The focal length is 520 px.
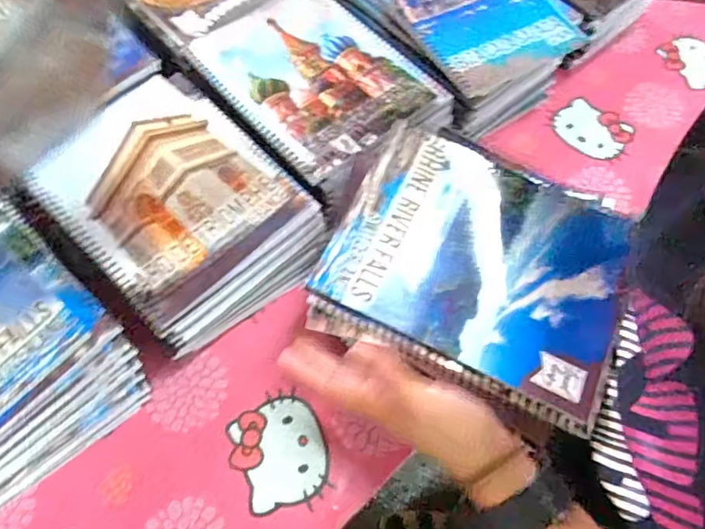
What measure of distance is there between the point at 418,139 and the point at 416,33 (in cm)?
17.3

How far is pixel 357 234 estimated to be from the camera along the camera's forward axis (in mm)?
376

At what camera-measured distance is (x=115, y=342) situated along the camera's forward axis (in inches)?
14.49

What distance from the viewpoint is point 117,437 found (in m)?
0.405

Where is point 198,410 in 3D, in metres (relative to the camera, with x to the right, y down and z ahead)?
(-0.126, 0.119, 0.421)

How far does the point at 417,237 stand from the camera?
37.4 cm

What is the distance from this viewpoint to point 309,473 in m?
0.405

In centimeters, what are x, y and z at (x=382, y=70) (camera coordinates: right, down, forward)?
(2.8, -18.1, 48.0)

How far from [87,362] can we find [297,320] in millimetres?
173

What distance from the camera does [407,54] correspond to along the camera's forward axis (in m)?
0.505

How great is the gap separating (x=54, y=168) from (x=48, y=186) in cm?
1.8

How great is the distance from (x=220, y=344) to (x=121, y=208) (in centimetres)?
14.0

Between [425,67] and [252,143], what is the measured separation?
18.7cm

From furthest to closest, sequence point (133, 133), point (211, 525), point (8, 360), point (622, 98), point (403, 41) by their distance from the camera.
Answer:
1. point (622, 98)
2. point (403, 41)
3. point (133, 133)
4. point (211, 525)
5. point (8, 360)

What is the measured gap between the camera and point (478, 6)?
52.3 cm

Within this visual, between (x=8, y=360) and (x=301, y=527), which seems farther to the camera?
(x=301, y=527)

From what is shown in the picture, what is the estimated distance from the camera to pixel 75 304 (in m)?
0.368

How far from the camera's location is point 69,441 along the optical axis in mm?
383

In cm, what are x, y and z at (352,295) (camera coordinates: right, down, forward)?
(0.0, 2.1, 35.7)

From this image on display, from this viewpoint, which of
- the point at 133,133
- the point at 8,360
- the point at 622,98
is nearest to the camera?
the point at 8,360

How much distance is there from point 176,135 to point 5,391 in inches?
9.13

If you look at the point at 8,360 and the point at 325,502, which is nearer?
the point at 8,360

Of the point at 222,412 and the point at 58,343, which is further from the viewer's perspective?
the point at 222,412
